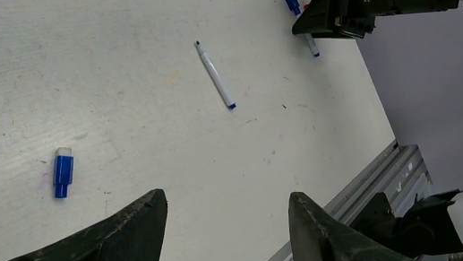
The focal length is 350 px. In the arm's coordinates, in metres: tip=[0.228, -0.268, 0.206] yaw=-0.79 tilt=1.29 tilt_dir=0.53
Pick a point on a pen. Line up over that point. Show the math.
Pen: pixel (204, 56)
Where the gripper would land: (80, 234)
Error right in the picture ≈ 0.104 m
Error up in the picture ≈ 0.208 m
Picture right, in the arm's axes = (cos(yaw), sin(yaw)) = (cos(-0.79), sin(-0.79)) = (0.704, -0.710)
Picture up, in the arm's axes = (-sin(yaw), cos(yaw)) = (0.710, 0.704)
Move = error right · picture right + error up · picture up = 0.104 · (0.704, -0.710) + 0.208 · (0.710, 0.704) = (0.221, 0.073) m
Goal = tip + move = (0.228, -0.268) + (0.221, 0.073) = (0.449, -0.195) m
Length of the move = √(0.221² + 0.073²) = 0.233 m
Lined up already (within 0.02 m)? 0.233 ≥ 0.02, so no
